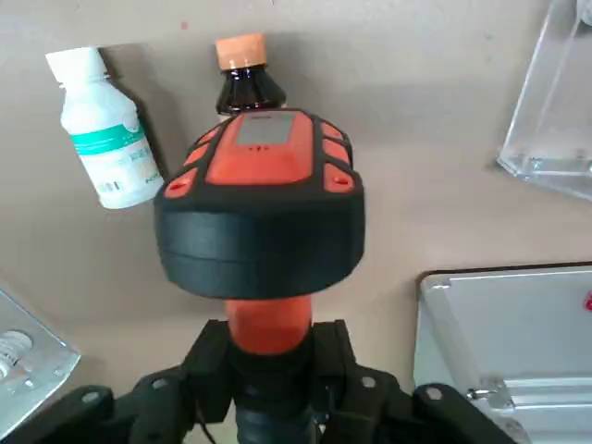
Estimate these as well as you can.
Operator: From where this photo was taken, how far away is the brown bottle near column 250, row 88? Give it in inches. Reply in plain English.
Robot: The distance from the camera to the brown bottle near column 250, row 88 is 8.3 in.
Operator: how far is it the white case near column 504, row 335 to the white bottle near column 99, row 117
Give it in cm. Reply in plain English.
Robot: The straight-line distance between the white case near column 504, row 335 and the white bottle near column 99, row 117 is 30.3 cm.
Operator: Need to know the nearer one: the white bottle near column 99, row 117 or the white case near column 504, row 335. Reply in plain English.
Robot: The nearer to the camera, of the white bottle near column 99, row 117 and the white case near column 504, row 335, is the white bottle.
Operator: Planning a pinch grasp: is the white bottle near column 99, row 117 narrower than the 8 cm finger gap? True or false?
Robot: true
